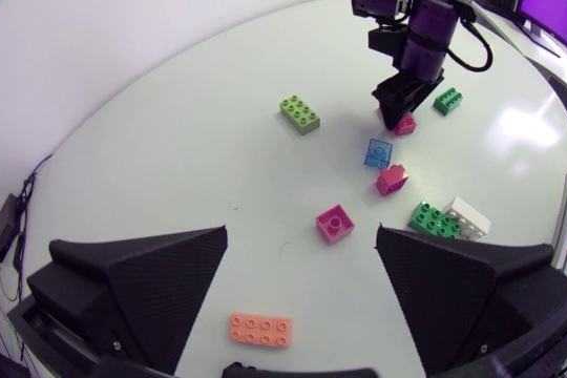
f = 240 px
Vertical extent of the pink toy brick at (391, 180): 0.031 m
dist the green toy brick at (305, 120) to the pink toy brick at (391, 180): 0.145 m
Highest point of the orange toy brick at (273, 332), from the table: 0.023 m
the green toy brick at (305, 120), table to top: 0.022 m
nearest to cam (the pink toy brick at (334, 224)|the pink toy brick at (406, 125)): the pink toy brick at (334, 224)
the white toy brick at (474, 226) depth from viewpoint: 0.226 m
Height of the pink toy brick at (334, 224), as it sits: 0.024 m
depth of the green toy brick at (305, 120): 0.331 m
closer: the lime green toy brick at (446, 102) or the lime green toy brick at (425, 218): the lime green toy brick at (425, 218)
